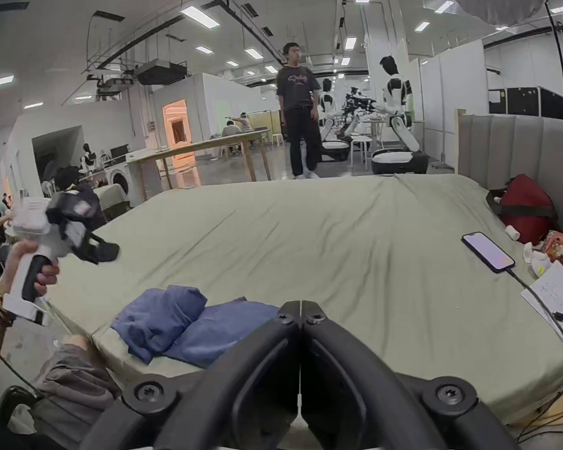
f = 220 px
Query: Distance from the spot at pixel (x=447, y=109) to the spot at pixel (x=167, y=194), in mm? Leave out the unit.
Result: 3580
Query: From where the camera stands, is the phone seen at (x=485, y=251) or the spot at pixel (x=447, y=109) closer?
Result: phone seen at (x=485, y=251)
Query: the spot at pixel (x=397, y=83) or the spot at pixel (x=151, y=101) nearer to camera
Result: spot at pixel (x=397, y=83)
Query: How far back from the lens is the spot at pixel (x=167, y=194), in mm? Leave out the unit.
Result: 1414
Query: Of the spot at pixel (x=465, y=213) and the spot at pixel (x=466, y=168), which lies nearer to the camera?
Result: spot at pixel (x=465, y=213)
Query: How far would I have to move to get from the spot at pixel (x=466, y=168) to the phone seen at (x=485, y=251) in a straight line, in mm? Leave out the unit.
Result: 740
